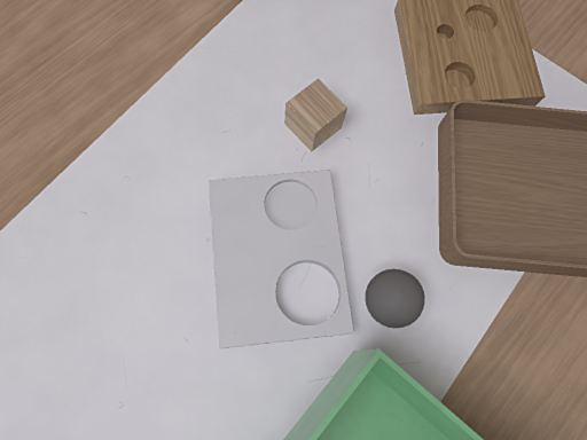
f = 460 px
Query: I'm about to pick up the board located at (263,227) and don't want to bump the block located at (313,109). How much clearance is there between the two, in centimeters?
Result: 2.2 cm
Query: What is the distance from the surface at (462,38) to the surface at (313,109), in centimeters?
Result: 16.0 cm
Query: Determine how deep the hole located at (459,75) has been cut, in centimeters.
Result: 1.2 cm
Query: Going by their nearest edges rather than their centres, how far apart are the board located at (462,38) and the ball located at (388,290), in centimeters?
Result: 14.5 cm
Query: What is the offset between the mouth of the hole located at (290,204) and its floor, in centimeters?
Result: 0.6 cm
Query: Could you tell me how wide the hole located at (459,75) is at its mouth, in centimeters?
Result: 2.7 cm
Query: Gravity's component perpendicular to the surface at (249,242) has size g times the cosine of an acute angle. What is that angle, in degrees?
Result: 0°
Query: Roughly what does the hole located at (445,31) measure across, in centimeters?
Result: 1.5 cm
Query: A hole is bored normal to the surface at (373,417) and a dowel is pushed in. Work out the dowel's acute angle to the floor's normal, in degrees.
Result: 0°
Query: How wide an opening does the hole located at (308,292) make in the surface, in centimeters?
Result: 4.9 cm
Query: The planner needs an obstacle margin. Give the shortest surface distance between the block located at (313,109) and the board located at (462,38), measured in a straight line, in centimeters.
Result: 6.6 cm
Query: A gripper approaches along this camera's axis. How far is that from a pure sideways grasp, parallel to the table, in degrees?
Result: 73°
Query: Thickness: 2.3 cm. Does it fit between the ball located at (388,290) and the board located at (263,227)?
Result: No
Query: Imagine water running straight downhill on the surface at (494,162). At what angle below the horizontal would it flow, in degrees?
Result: 0°
